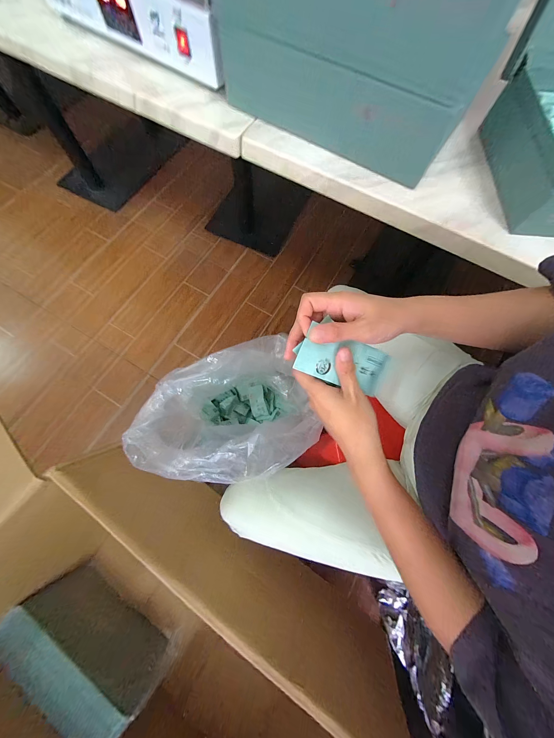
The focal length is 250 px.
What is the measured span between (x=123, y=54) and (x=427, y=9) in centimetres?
53.7

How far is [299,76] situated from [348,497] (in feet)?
2.13

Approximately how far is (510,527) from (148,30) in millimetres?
826

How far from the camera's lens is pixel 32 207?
1.25 meters

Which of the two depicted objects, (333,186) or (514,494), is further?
(333,186)

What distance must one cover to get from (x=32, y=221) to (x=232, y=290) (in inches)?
41.28

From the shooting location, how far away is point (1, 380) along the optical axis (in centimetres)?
100.7

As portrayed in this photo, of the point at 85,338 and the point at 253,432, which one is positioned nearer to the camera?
the point at 253,432

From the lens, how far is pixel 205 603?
40.4cm

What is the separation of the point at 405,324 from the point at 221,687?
107.0 centimetres

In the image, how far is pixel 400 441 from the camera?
506 millimetres

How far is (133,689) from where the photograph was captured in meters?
0.59

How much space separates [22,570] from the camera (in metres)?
0.70

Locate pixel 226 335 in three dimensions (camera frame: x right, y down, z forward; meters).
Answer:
(-0.212, -0.146, 1.077)

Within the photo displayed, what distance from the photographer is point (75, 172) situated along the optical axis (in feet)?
4.04

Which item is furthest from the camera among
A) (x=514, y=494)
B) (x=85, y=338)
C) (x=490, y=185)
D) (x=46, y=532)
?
(x=85, y=338)

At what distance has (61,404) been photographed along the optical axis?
0.98m

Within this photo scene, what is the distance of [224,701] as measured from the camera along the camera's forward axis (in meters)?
0.67

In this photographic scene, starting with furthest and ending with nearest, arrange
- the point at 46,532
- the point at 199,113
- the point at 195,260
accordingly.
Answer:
the point at 195,260
the point at 46,532
the point at 199,113

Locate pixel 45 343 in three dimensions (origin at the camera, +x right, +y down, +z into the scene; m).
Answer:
(-0.971, -0.110, 1.065)

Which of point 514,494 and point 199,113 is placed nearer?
point 514,494

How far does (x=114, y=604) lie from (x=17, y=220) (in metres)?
1.68

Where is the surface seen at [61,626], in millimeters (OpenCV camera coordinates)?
(-534, 639, 632)
